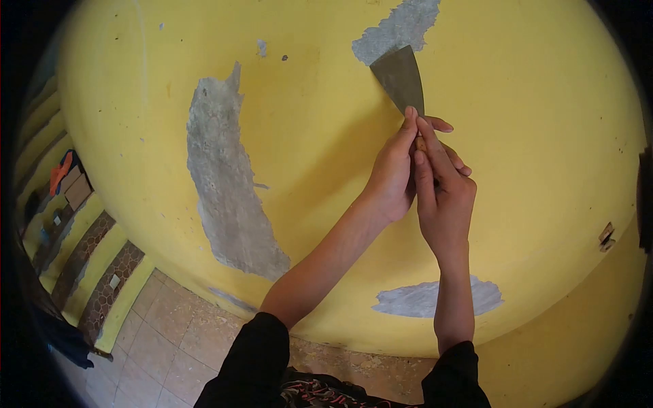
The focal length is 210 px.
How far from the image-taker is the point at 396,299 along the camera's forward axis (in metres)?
0.586

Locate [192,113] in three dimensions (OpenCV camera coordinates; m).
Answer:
(-0.271, -0.168, 0.308)

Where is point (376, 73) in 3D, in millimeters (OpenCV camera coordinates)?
(53, -158, 221)

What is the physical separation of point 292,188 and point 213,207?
26.0 cm

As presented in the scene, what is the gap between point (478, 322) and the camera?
0.675m

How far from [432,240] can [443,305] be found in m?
0.137

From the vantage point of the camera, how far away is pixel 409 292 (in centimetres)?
54.9

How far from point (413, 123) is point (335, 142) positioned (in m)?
0.137

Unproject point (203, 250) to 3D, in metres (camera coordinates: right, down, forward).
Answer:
(-0.501, 0.191, 0.670)

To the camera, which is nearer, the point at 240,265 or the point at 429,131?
the point at 429,131

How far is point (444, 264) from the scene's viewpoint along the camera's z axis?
8.61 inches

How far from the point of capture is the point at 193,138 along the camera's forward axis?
349 millimetres

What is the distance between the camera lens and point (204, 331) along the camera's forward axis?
3.559 feet

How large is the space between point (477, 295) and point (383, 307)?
0.327 metres

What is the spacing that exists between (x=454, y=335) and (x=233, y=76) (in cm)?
57.2

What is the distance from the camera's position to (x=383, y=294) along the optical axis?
0.578 metres

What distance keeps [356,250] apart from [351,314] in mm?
611

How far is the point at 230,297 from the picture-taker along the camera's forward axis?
95.0 centimetres

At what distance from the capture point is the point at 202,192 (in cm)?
44.4
